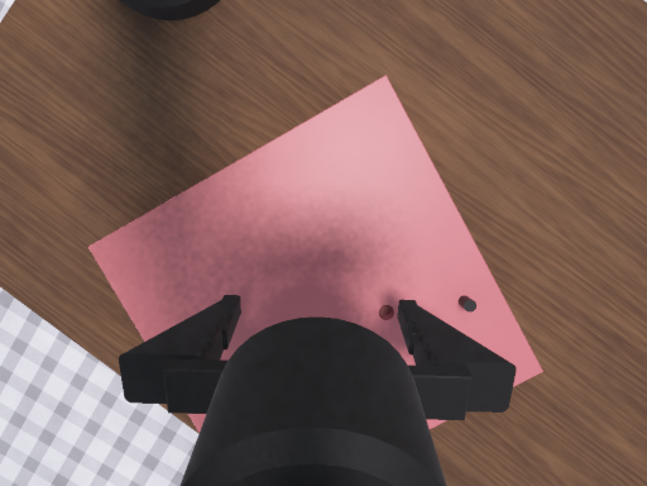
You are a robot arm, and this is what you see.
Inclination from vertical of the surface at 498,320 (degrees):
90
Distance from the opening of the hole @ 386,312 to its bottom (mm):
9
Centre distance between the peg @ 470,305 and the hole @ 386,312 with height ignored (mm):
42
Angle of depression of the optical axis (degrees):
85
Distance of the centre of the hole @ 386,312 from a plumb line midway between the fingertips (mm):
37
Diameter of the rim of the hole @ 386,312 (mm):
8
